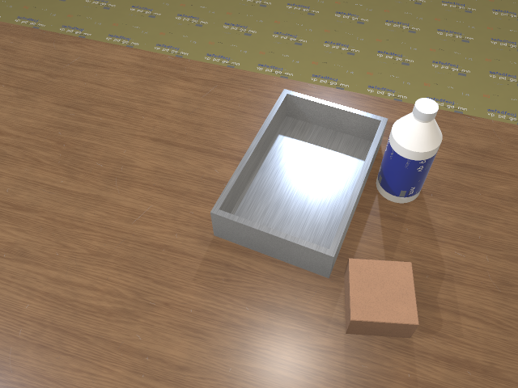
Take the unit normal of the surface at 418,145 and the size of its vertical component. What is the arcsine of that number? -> about 32 deg
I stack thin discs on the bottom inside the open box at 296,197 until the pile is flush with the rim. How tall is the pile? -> about 0.051 m
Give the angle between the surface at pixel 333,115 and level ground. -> about 90 deg
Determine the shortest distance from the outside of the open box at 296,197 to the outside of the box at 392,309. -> about 0.017 m
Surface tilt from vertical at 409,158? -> about 0 deg
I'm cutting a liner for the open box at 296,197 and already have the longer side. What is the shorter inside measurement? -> about 0.158 m
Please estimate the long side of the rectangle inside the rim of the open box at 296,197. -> about 0.251 m
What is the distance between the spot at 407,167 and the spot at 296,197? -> about 0.167 m
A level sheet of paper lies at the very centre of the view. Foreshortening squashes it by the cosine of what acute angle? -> about 36 deg
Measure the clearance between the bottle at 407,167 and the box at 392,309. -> about 0.126 m
